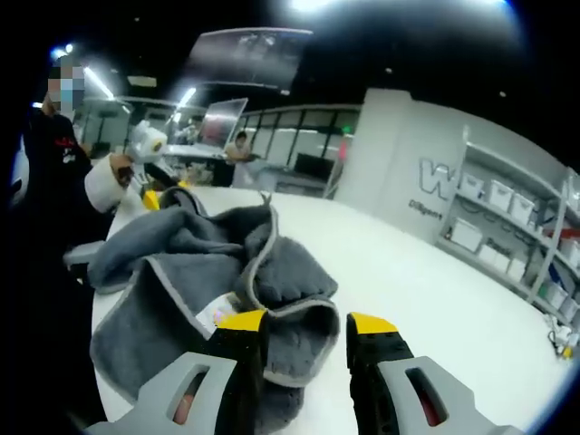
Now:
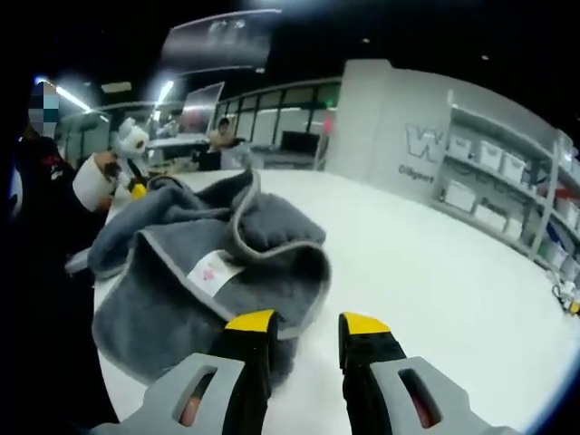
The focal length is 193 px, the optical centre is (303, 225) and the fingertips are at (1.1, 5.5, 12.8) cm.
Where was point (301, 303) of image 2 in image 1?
[307, 354]
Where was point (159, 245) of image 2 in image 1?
[167, 278]
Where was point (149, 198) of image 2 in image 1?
[158, 218]
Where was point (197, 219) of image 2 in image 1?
[208, 253]
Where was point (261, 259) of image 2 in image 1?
[273, 317]
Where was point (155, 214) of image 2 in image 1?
[164, 237]
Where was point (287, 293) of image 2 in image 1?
[295, 341]
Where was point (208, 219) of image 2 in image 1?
[220, 254]
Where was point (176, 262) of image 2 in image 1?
[184, 299]
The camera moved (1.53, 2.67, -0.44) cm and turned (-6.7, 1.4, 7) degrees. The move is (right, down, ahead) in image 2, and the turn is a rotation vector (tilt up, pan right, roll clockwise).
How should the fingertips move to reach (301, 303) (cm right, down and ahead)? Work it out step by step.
In image 1: (307, 354)
Lens distortion: too large to triangulate
Estimated depth ≈ 15.0 cm
Right of the camera ≈ -0.1 cm
Down from the camera ≈ 6.4 cm
From the fingertips = (right, down, depth) - fingertips = (-0.1, 6.4, 15.0) - (1.1, 5.5, 12.8) = (-1.2, 0.9, 2.2) cm
Is that point where the fingertips would close? no
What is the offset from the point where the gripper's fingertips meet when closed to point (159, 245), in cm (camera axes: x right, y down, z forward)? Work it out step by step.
In image 1: (167, 278)
Lens distortion: too large to triangulate
Estimated depth ≈ 13.4 cm
Right of the camera ≈ -12.6 cm
Down from the camera ≈ 1.7 cm
From the fingertips = (right, down, depth) - fingertips = (-12.6, 1.7, 13.4) - (1.1, 5.5, 12.8) = (-13.7, -3.8, 0.6) cm
Is that point where the fingertips would close? no
